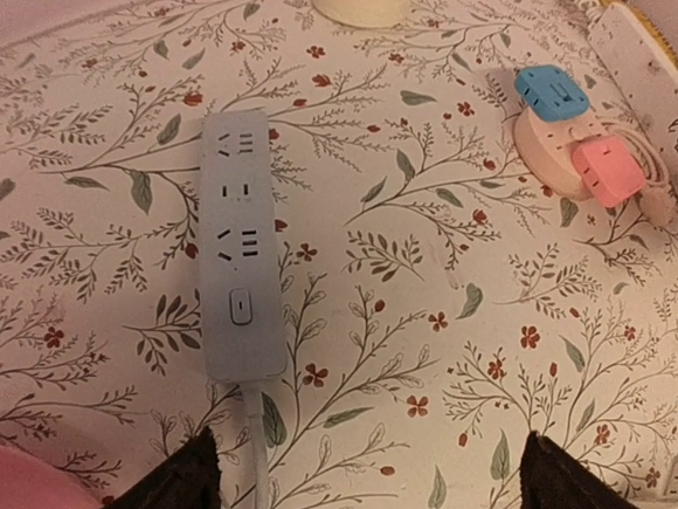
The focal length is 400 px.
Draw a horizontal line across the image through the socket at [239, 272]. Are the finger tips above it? No.
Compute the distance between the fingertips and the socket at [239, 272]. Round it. Distance from the fingertips to the socket at [239, 272]: 0.14 m.
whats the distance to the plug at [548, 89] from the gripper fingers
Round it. Distance from the claw tips to the plug at [548, 89] is estimated at 0.32 m.
